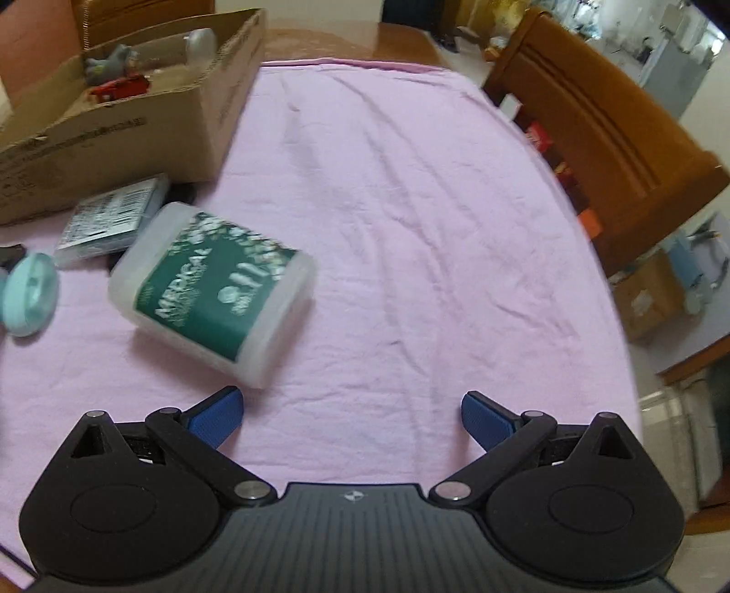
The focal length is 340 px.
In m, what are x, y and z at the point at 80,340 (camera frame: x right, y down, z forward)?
(-0.160, 0.016, 0.151)

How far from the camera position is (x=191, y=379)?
0.15m

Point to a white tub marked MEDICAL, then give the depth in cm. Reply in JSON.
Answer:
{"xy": [215, 283], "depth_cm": 13.1}

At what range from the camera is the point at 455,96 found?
0.988 feet

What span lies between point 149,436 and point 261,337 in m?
0.06

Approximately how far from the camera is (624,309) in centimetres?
114.8

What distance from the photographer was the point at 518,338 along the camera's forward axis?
178 mm

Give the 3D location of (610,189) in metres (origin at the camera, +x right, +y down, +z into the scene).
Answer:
(0.266, -0.128, 0.260)

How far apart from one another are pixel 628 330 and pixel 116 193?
65.57 inches

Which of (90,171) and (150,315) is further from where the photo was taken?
(90,171)

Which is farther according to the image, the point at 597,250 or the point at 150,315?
the point at 597,250

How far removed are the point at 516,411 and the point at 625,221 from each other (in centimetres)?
23.4

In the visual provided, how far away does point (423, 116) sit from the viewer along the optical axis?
0.889 ft

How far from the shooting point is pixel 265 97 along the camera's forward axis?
0.27 m

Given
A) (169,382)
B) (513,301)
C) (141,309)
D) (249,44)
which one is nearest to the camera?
(141,309)

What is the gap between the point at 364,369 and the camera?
16.3cm

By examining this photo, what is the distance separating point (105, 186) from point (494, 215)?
0.918 ft

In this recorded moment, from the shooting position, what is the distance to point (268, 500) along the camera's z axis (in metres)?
0.06

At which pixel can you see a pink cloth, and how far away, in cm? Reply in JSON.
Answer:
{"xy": [411, 219], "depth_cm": 20.7}
